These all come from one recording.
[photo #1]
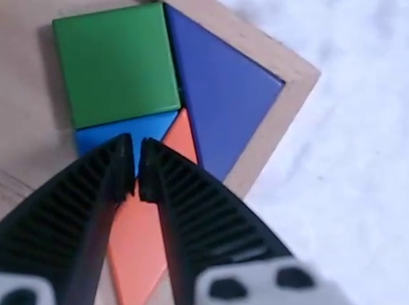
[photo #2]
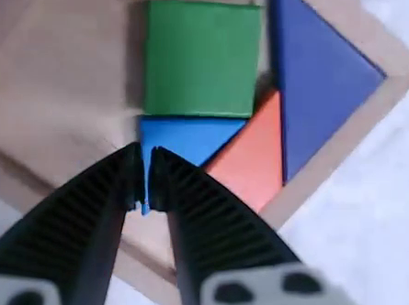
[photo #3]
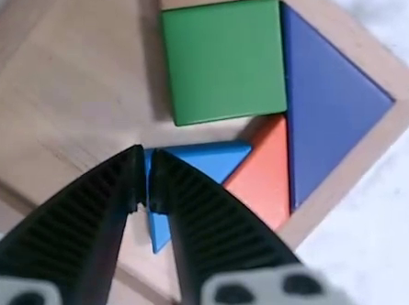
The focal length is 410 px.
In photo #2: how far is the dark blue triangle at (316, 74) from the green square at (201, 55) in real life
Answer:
3.7 cm.
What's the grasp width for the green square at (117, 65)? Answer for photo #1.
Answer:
3.5 cm.
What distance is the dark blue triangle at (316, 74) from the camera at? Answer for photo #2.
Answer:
13.1 cm.
